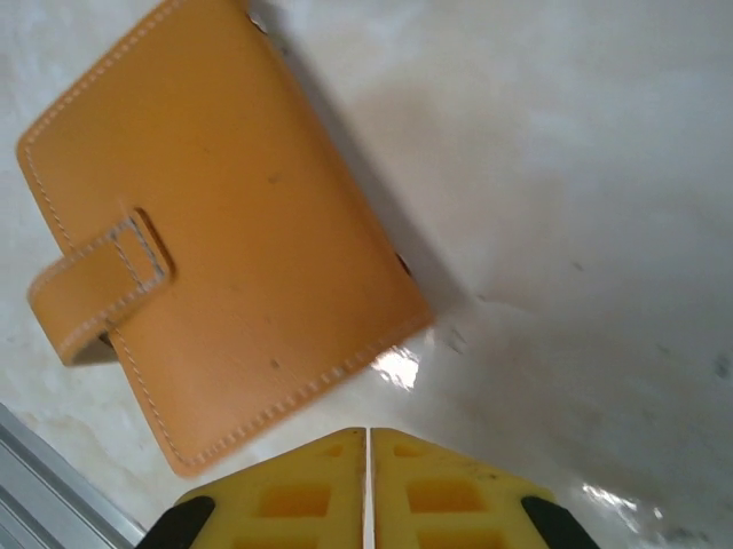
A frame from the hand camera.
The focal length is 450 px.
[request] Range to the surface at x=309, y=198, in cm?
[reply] around 10 cm
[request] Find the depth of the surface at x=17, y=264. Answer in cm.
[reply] around 18 cm
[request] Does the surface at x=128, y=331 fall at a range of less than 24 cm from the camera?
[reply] yep
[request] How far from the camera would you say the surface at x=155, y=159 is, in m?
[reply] around 0.11 m
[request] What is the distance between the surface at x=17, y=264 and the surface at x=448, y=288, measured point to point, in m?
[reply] around 0.17 m
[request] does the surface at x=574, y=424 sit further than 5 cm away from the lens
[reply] yep
